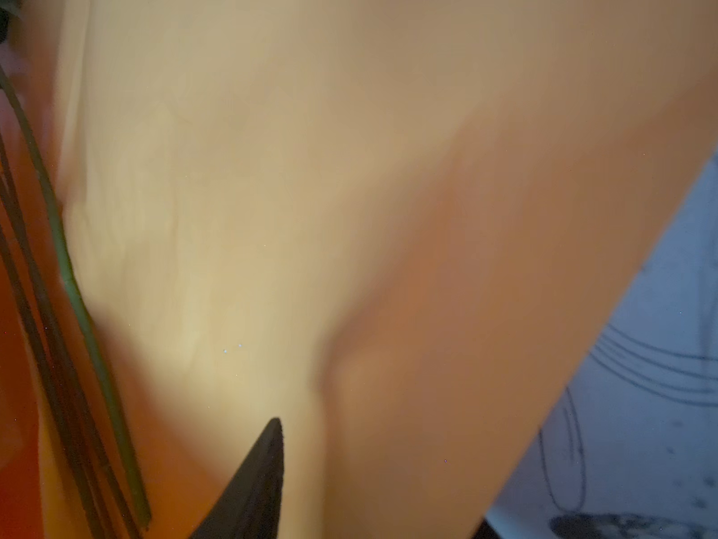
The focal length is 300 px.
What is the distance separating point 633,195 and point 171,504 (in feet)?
0.73

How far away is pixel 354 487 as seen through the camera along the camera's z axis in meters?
0.11

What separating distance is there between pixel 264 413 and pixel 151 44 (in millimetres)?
167

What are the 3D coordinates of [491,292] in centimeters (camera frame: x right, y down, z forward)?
(3.7, 0.6, 8.7)

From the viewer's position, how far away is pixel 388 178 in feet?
0.32

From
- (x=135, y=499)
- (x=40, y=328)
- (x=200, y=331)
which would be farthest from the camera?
(x=40, y=328)

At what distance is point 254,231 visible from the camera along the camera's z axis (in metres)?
0.12

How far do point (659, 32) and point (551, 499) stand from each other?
0.11 metres

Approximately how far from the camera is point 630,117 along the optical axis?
7.4 cm

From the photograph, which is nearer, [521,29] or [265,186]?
[521,29]

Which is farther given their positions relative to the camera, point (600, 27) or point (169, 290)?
point (169, 290)

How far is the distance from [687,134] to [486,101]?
0.140 feet

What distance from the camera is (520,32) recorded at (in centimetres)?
8.0

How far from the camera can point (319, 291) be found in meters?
0.11

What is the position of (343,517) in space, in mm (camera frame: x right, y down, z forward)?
(-6, 84, 112)

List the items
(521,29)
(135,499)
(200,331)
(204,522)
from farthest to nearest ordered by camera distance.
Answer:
1. (135,499)
2. (200,331)
3. (521,29)
4. (204,522)

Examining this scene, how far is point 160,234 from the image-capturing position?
140 mm

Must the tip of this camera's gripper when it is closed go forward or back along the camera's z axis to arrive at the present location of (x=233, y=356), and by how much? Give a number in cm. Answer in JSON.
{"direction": "forward", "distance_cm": 3.2}

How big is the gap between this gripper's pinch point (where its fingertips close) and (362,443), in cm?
1.6

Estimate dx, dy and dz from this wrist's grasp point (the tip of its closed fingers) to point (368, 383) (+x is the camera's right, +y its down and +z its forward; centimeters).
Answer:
(0.9, -1.2, 0.9)

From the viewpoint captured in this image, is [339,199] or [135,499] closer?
[339,199]

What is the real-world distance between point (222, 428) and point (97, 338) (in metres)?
0.11

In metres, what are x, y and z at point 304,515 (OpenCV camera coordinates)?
(-0.022, 0.090, 0.119)

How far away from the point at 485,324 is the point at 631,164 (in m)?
0.05

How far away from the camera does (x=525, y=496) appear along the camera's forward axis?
8.8 centimetres

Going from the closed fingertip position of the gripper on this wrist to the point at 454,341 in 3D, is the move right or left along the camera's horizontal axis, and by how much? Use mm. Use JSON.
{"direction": "right", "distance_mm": 34}

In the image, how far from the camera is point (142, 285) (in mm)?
149
